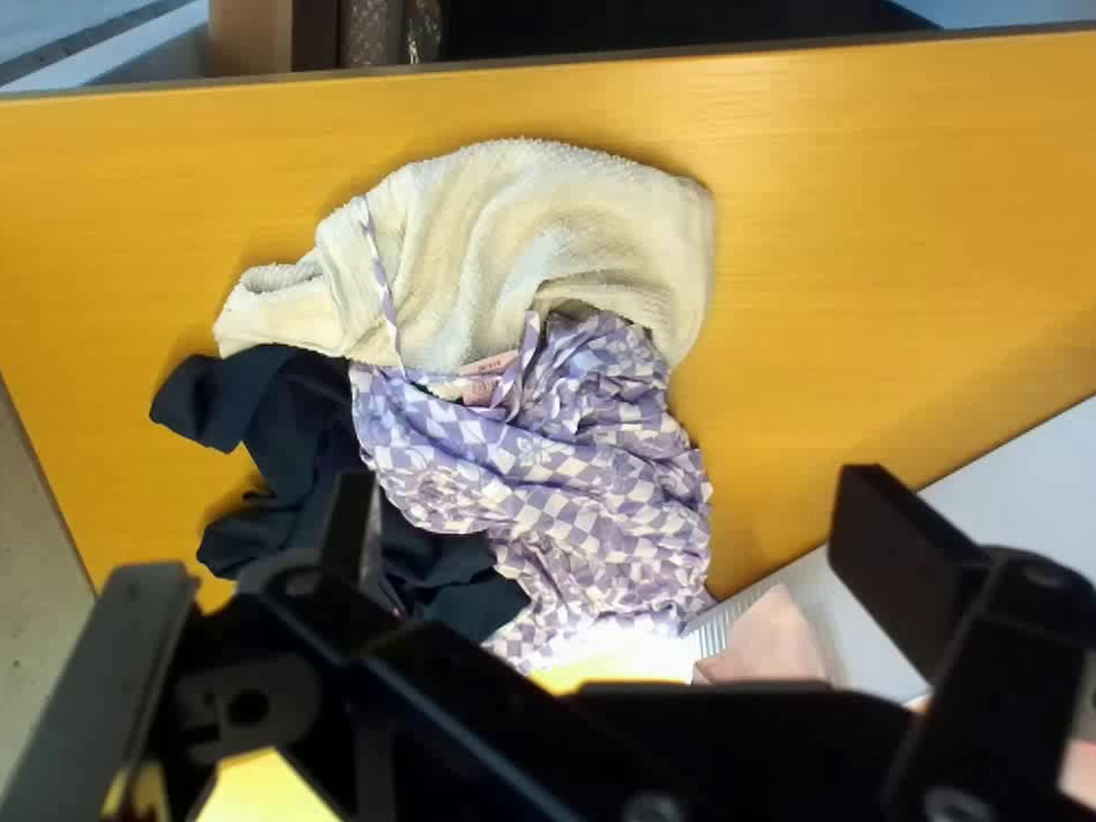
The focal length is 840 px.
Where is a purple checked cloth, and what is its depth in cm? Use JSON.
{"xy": [558, 469], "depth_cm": 53.9}
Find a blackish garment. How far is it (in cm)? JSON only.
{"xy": [259, 397], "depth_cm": 60.0}
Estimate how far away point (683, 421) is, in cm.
60.3
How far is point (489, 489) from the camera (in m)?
0.533
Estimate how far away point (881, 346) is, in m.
0.550
